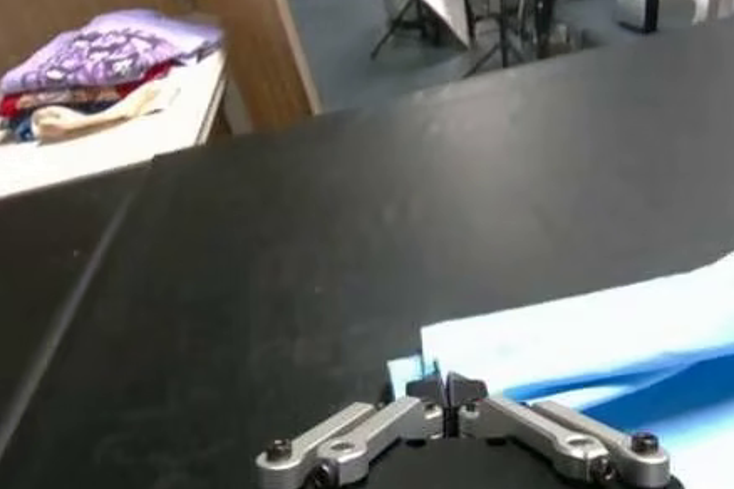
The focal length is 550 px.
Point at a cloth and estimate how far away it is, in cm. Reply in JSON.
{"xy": [104, 54], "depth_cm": 73.2}
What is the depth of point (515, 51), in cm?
233.9
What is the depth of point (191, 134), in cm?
68.3
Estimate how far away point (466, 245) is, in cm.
38.0
